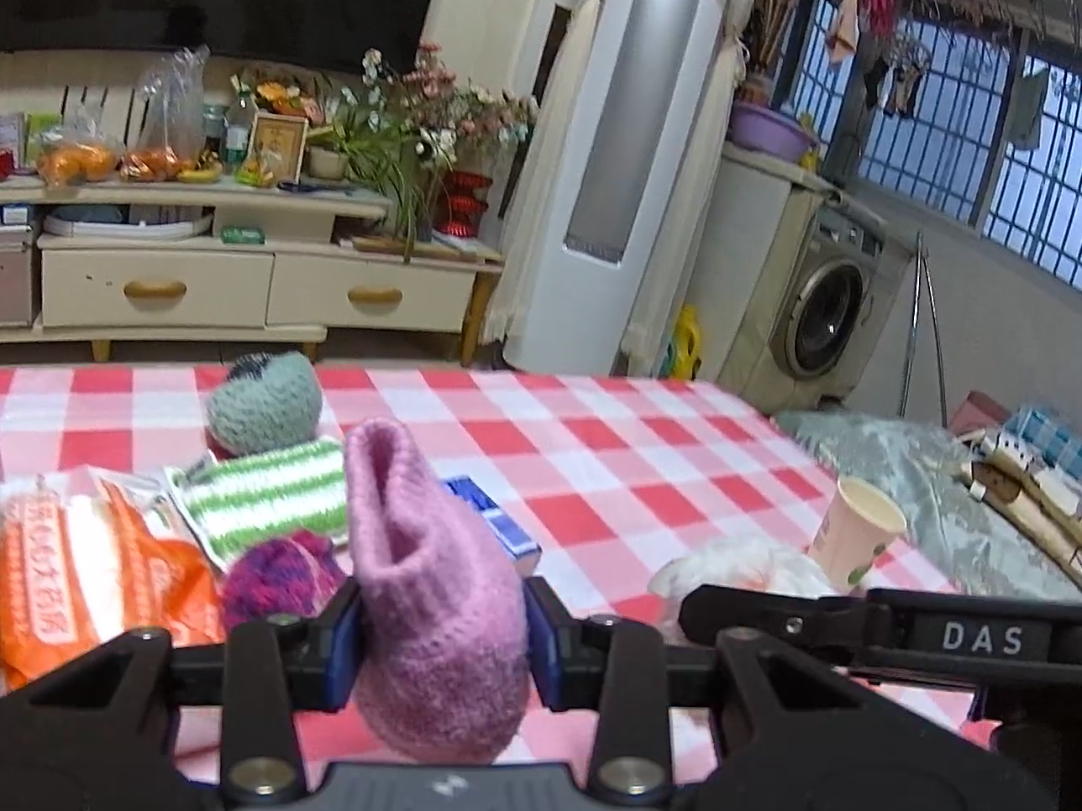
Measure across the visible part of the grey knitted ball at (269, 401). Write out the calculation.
True size ≈ 7.7 cm
Endpoints: (205, 413), (322, 393)
Size in the image = sqrt((322 - 205)^2 + (413 - 393)^2) = 119 px
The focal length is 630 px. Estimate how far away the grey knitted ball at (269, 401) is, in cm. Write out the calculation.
Depth = focal length * true size / size in the image = 630 * 7.7 / 119 = 40.8 cm
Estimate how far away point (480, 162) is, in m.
1.548
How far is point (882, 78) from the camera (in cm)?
156.2
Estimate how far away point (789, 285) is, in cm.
162.5
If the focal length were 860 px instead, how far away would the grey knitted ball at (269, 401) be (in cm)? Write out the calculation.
Depth = focal length * true size / size in the image = 860 * 7.7 / 119 = 55.6 cm
